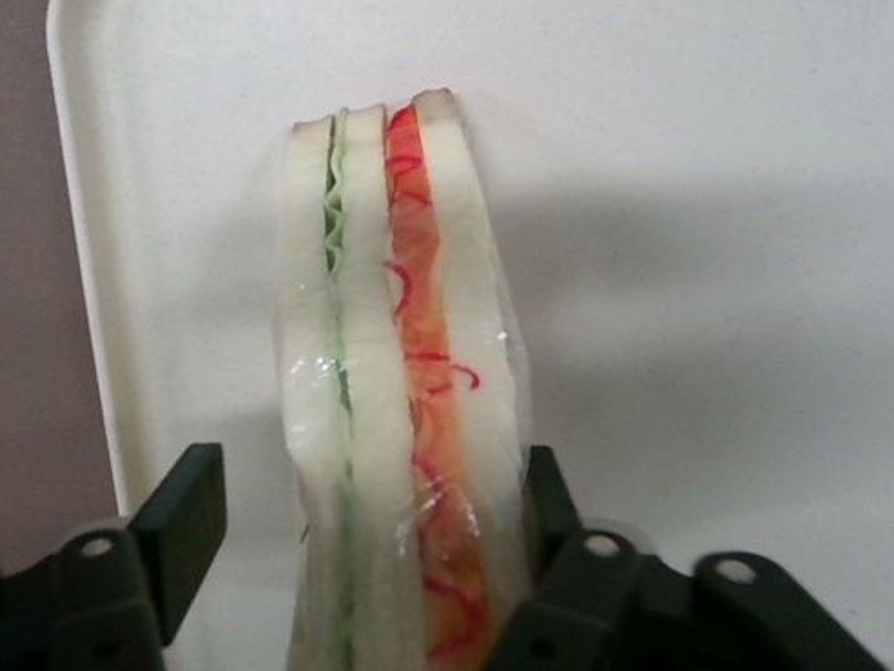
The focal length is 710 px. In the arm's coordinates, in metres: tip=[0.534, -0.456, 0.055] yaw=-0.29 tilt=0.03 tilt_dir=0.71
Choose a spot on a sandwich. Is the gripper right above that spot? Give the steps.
Sandwich: at (394, 379)
Going straight down, the gripper lands at: (375, 470)
Offset right in the image: about 0.005 m
Offset up in the image: about 0.028 m
Image right, in the arm's axes = (cos(yaw), sin(yaw)) = (cos(-0.29), sin(-0.29)) = (0.958, -0.286)
Image up, in the arm's axes = (-sin(yaw), cos(yaw)) = (0.286, 0.958)
Move = offset right * image right + offset up * image up = 0.005 * (0.958, -0.286) + 0.028 * (0.286, 0.958) = (0.013, 0.025) m
Goal = tip + move = (0.534, -0.456) + (0.013, 0.025) = (0.547, -0.431) m
Length of the move = sqrt(0.013^2 + 0.025^2) = 0.028 m
Lined up (within 0.02 m)? 0.028 >= 0.02, so no
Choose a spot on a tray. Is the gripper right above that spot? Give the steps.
Tray: at (713, 73)
Going straight down, the gripper lands at: (375, 470)
Offset right in the image: about 0.097 m
Offset up in the image: about 0.094 m
Image right, in the arm's axes = (cos(yaw), sin(yaw)) = (cos(-0.29), sin(-0.29)) = (0.958, -0.286)
Image up, in the arm's axes = (-sin(yaw), cos(yaw)) = (0.286, 0.958)
Move = offset right * image right + offset up * image up = 0.097 * (0.958, -0.286) + 0.094 * (0.286, 0.958) = (0.120, 0.062) m
Goal = tip + move = (0.534, -0.456) + (0.120, 0.062) = (0.654, -0.394) m
Length of the move = sqrt(0.120^2 + 0.062^2) = 0.135 m
Lined up (within 0.02 m)? 0.135 >= 0.02, so no
